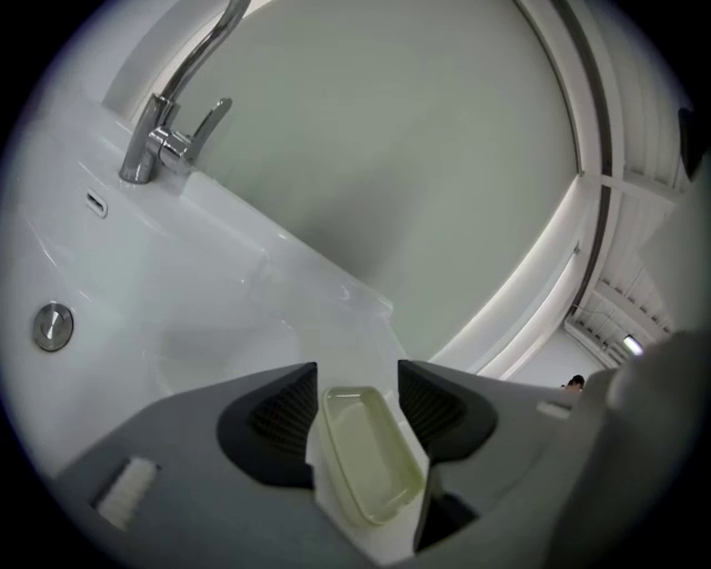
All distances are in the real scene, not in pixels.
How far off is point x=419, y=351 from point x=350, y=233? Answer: Estimated: 0.736m.
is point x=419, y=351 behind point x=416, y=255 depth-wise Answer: yes
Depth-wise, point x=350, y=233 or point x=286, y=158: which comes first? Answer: Point x=286, y=158 is closer.
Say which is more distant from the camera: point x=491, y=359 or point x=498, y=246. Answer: I'd go with point x=491, y=359.
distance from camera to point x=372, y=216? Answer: Close to 0.397m.
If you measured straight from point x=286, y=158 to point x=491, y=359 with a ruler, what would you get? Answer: roughly 1.286m
